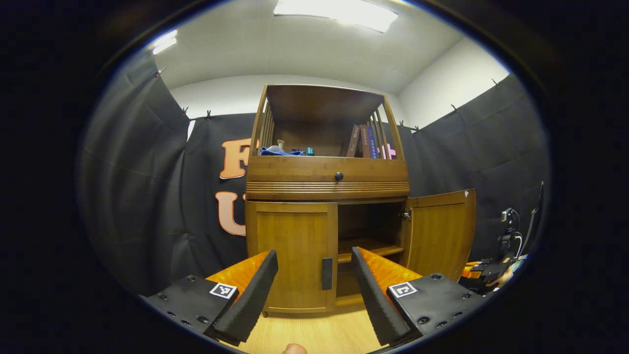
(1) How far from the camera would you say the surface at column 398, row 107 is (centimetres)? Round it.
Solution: 219
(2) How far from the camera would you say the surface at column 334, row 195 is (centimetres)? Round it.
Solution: 46
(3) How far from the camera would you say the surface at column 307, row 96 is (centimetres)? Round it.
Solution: 71
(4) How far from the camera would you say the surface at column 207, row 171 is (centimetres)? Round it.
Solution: 90
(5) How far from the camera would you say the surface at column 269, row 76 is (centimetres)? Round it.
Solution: 200
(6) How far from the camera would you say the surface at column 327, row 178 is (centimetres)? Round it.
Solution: 48
